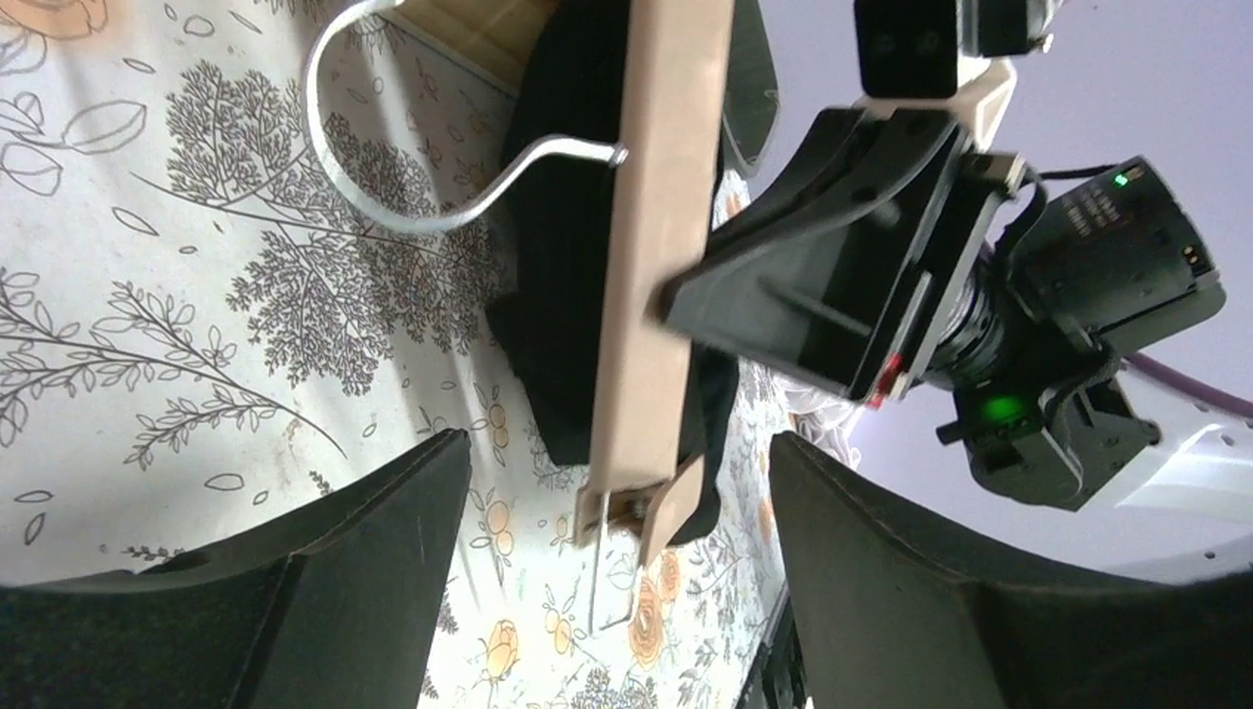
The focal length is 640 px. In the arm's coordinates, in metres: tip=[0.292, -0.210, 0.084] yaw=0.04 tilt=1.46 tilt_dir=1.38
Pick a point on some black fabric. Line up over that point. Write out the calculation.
Black fabric: pixel (559, 200)
Going straight down, the gripper lands at: (374, 479)
Error right in the picture ≈ 0.026 m
Error up in the picture ≈ 0.106 m
Picture right, in the arm's axes = (cos(yaw), sin(yaw)) = (cos(0.04), sin(0.04)) = (0.999, 0.040)
Picture up, in the arm's axes = (-sin(yaw), cos(yaw)) = (-0.040, 0.999)
Move = error right × picture right + error up × picture up = 0.026 × (0.999, 0.040) + 0.106 × (-0.040, 0.999) = (0.022, 0.107) m
Goal = tip + move = (0.292, -0.210) + (0.022, 0.107) = (0.314, -0.103) m
Distance to move = √(0.022² + 0.107²) = 0.109 m
Already lined up (within 0.02 m)? 0.109 ≥ 0.02, so no
